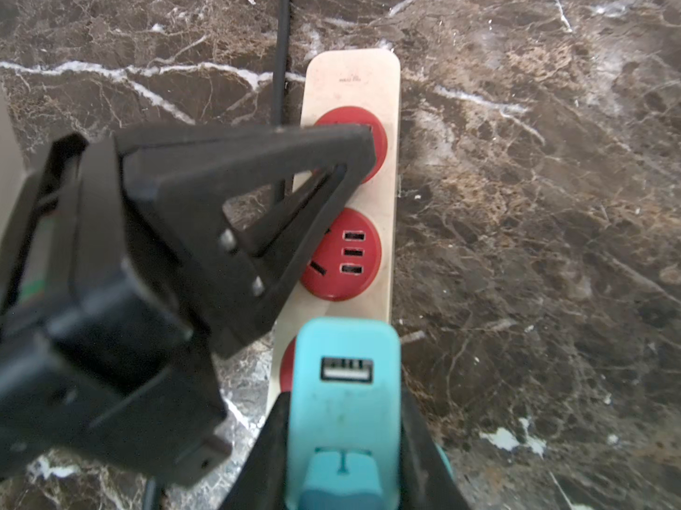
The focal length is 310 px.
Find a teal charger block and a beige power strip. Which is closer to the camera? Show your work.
Teal charger block: at (345, 391), depth ≈ 7.3 cm
Beige power strip: at (351, 78), depth ≈ 14.5 cm
Comparison: 7.3 < 14.5
Closer: teal charger block
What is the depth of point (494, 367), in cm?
13.7
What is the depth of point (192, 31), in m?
0.21
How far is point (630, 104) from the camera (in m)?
0.15
